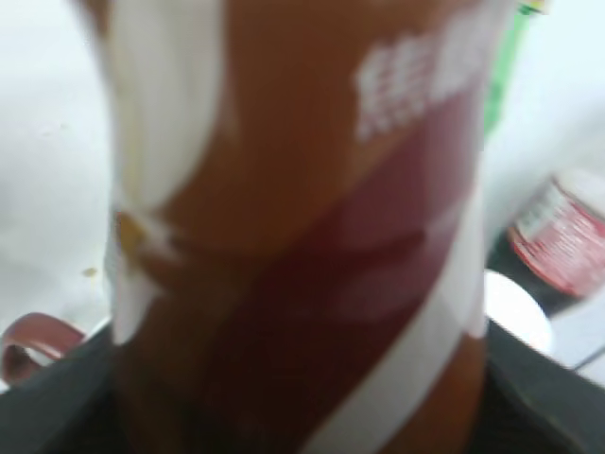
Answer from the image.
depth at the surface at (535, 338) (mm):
174
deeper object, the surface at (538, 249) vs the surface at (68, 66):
surface at (68, 66)
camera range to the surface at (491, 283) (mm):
191
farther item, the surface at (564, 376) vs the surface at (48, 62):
surface at (48, 62)
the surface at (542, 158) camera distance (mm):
354
